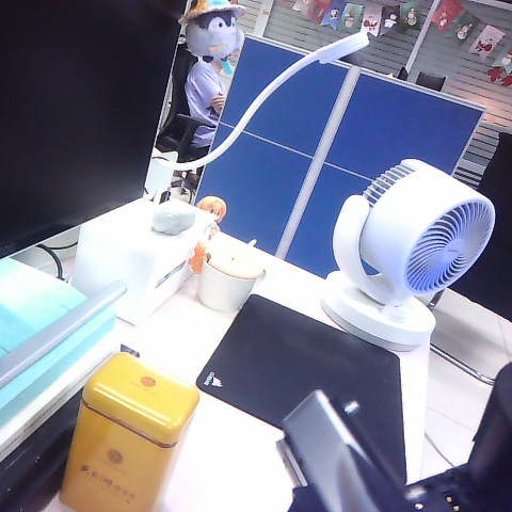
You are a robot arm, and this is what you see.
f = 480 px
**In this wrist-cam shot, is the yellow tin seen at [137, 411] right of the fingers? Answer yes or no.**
no

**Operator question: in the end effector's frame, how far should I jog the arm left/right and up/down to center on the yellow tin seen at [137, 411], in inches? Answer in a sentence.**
It's 1.5 inches to the left and 7.9 inches down in the gripper's frame.

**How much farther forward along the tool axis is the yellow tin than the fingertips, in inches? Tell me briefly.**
Around 7.9 inches to go.

